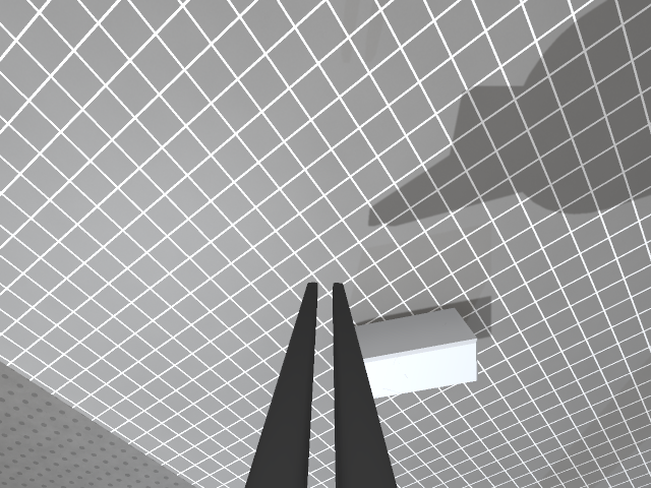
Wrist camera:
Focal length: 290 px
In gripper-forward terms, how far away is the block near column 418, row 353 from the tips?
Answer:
About 1.7 centimetres, forward only.
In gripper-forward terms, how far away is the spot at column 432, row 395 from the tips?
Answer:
About 4.5 centimetres, forward only.
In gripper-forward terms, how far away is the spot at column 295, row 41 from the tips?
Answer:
About 5.2 centimetres, forward only.
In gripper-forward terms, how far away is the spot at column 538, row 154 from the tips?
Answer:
About 5.3 centimetres, forward only.
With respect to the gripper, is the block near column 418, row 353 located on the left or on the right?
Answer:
It's right for the block near column 418, row 353.
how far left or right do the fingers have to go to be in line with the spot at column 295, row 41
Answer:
1.3 centimetres left, more or less.
